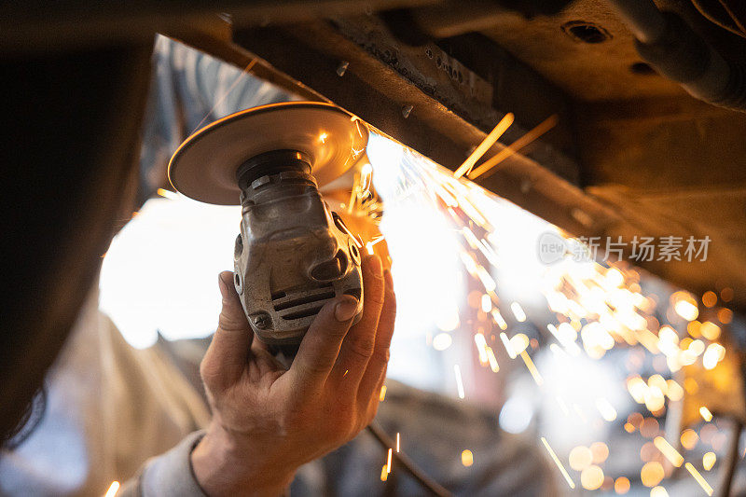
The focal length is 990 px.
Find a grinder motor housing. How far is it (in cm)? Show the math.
Location: (290, 249)
Edge pixels: (279, 150), (296, 348)
Apparent size = √((296 − 279)² + (348 − 150)²) = 199 px
True size ≈ 12.3 cm
Distance from the camera = focal length × true size / apparent size = 990 × 12.3 / 199 = 61.2 cm
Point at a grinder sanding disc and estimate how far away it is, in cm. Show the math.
Location: (260, 137)
Edge pixels: (169, 169), (363, 124)
Apparent size = √((363 − 169)² + (169 − 124)²) = 199 px
True size ≈ 12.4 cm
Distance from the camera = focal length × true size / apparent size = 990 × 12.4 / 199 = 61.7 cm
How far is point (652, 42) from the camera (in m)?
0.532
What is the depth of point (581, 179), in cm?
71.9
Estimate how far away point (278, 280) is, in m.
0.611
